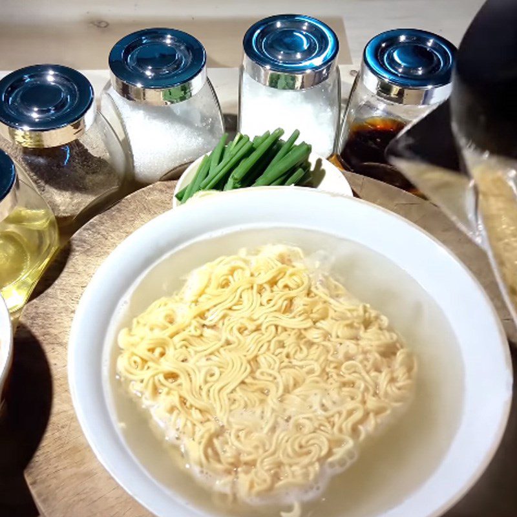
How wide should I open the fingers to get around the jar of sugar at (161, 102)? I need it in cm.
About 9.0cm.
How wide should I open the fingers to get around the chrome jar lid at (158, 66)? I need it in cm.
About 5.6cm.
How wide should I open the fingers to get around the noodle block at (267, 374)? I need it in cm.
About 12.5cm.
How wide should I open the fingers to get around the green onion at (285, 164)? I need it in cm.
About 0.8cm.
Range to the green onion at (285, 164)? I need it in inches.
Estimated at 23.2in.
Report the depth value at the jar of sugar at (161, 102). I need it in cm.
It's roughly 59.6cm from the lens.
